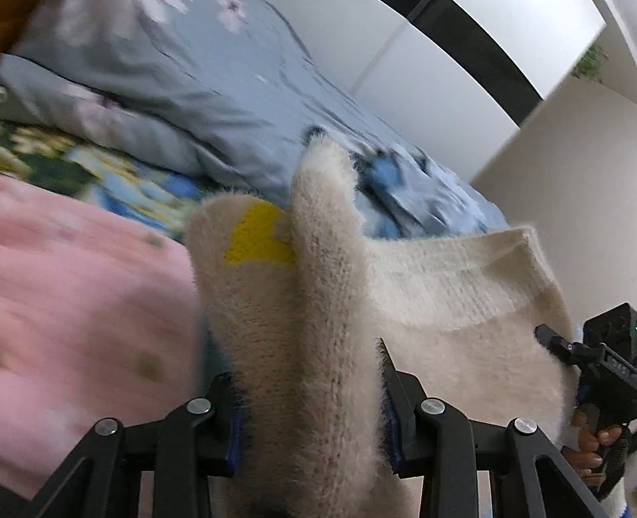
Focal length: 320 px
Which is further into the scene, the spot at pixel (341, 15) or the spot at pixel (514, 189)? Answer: From the camera's viewpoint, the farther of the spot at pixel (341, 15) and the spot at pixel (514, 189) is the spot at pixel (514, 189).
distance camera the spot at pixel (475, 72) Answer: Along the camera's viewing axis, the spot at pixel (475, 72) is 147 cm out.
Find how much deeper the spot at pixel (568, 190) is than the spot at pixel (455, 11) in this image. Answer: Compared with the spot at pixel (455, 11), the spot at pixel (568, 190) is farther from the lens by 101 cm.
